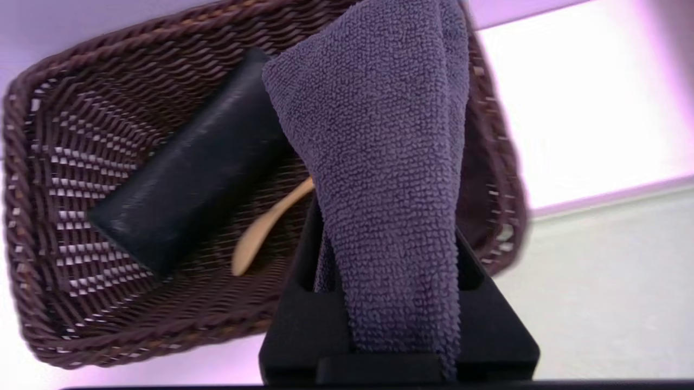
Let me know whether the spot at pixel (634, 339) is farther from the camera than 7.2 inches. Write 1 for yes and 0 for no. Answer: 1
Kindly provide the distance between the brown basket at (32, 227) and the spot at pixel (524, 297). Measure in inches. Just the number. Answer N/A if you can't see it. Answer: 13.0
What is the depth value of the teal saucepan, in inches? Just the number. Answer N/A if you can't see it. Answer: N/A
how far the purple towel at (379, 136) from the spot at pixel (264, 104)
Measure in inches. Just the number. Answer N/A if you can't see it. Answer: 7.8
